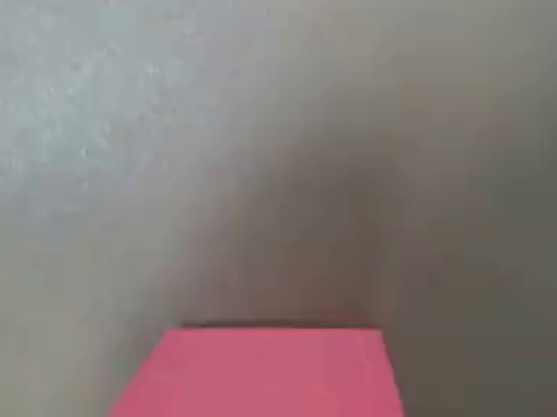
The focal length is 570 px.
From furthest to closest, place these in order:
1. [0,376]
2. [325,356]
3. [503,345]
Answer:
[0,376] → [503,345] → [325,356]

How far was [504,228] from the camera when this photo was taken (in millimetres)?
156

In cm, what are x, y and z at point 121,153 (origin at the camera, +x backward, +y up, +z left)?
(-16.7, 1.6, 4.5)

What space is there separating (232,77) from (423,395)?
10.8 cm

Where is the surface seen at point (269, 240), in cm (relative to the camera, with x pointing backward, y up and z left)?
(-16.5, -0.9, 0.2)

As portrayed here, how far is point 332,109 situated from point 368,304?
56 mm

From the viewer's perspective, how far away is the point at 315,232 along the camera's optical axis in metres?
0.163

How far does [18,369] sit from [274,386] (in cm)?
10.1

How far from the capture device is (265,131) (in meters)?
0.161

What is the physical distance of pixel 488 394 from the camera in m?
0.163

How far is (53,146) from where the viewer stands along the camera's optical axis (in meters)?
0.169

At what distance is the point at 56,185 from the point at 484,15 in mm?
128

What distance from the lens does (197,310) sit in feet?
0.560

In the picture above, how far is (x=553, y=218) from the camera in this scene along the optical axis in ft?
0.504

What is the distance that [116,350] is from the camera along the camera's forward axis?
176mm

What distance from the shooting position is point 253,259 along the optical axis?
0.545ft

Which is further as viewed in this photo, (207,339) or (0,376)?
(0,376)

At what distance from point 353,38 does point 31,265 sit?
11.6 cm

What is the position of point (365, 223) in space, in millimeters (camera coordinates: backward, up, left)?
(-161, -5, -25)

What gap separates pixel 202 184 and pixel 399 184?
56mm

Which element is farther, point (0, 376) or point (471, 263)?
point (0, 376)

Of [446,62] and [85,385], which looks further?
[85,385]

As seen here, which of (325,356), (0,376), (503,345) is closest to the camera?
(325,356)
